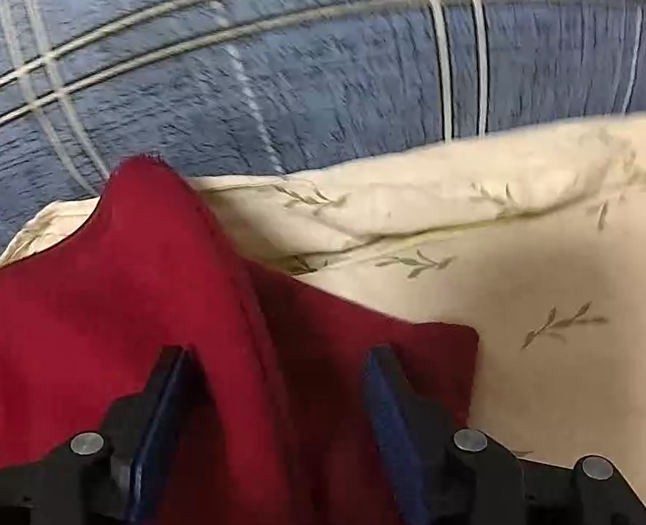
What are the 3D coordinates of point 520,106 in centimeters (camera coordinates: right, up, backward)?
(8.1, 6.1, -16.3)

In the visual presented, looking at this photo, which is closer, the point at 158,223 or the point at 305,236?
the point at 158,223

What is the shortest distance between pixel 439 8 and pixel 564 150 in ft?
0.245

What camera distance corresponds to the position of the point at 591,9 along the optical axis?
0.426 ft

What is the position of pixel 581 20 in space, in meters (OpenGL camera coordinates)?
(0.102, 0.089, -0.133)

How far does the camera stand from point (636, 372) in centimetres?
10.7

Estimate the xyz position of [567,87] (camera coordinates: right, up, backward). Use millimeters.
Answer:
(101, 68, -154)

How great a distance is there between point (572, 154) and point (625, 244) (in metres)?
0.046

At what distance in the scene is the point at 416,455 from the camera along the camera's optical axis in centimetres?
7.6

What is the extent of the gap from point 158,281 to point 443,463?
93 millimetres

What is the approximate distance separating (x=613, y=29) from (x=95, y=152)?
8.68 inches

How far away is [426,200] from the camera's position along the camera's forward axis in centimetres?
16.4

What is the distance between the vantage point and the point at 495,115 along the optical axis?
0.547 feet

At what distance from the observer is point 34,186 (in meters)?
0.178

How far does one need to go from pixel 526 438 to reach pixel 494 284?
0.051 m

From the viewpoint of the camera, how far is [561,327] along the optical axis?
12.3 centimetres

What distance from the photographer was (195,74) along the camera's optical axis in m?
0.152

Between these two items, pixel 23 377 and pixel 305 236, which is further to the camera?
pixel 305 236

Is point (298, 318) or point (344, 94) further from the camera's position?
point (344, 94)

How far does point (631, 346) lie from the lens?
11.1 cm
